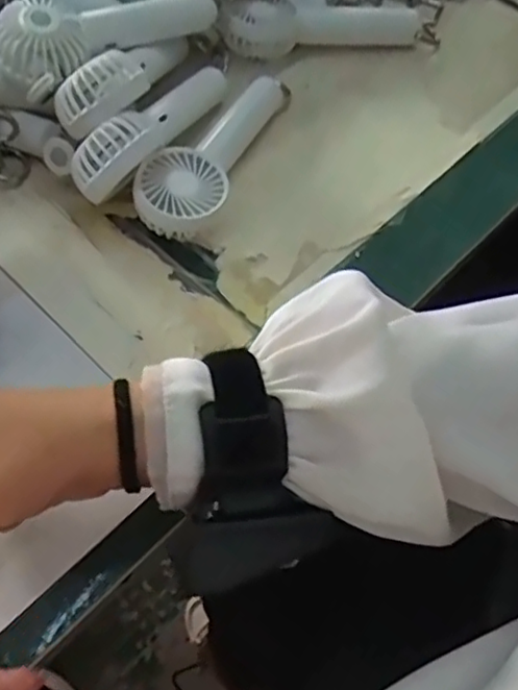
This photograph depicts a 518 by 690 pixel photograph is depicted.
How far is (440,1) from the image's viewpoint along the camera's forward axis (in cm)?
55.0

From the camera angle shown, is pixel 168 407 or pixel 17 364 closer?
pixel 168 407

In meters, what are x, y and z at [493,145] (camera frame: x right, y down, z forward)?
(0.167, -0.142, 0.484)

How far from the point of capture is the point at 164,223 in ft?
1.327

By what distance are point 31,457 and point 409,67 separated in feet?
1.348

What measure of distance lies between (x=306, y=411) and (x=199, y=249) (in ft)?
0.595

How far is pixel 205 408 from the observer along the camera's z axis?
0.902ft

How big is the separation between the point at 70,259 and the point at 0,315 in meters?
0.054

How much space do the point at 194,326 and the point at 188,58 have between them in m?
0.223

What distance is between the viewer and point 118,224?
435 millimetres

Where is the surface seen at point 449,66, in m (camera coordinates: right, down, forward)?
(0.144, -0.210, 0.515)

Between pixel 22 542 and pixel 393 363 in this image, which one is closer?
pixel 393 363

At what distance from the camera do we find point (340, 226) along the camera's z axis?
1.433 feet

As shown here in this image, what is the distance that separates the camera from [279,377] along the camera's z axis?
0.284 meters

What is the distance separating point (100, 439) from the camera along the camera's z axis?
0.270 metres

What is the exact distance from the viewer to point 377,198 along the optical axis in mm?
449

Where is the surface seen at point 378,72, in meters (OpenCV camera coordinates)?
(0.090, -0.205, 0.512)

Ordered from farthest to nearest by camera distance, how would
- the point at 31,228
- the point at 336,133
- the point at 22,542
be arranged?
the point at 336,133
the point at 31,228
the point at 22,542

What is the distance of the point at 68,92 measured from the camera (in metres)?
0.396

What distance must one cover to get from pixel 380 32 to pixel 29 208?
0.967 ft

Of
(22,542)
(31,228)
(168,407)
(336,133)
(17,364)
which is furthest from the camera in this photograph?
(336,133)

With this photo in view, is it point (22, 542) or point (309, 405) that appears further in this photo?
point (22, 542)

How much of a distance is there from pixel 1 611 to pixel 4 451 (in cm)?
12.0
